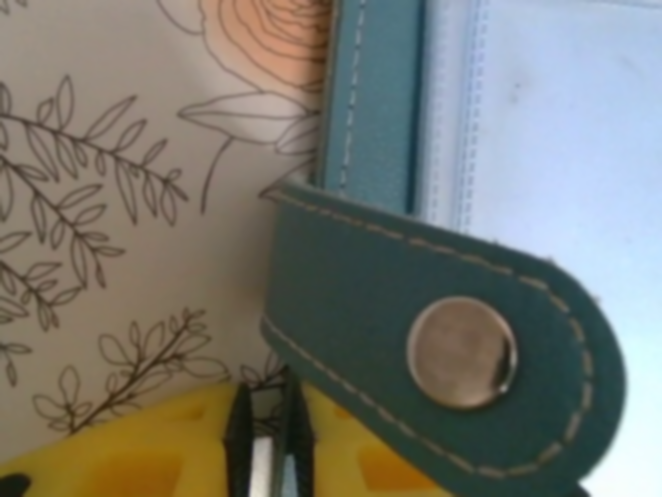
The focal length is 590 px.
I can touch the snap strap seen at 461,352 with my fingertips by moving 1.5 centimetres right, 3.9 centimetres up and 3.1 centimetres back.
